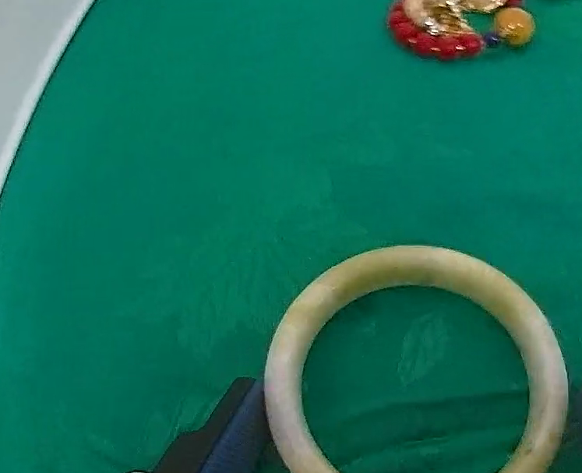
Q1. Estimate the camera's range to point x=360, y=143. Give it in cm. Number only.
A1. 16

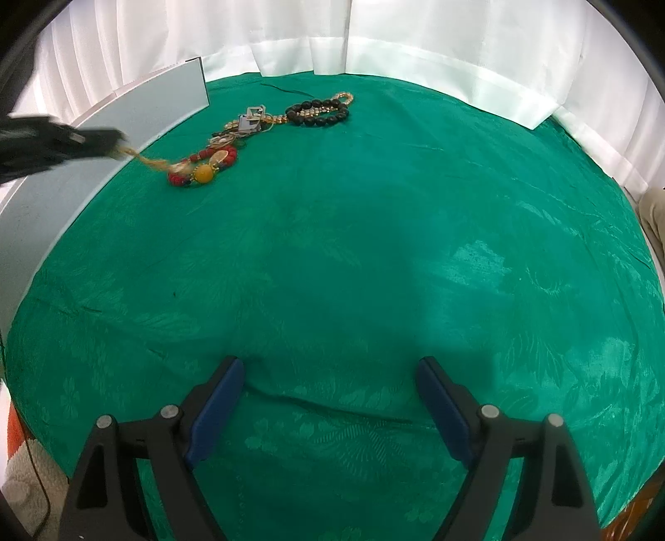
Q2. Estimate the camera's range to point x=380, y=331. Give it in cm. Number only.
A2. 12

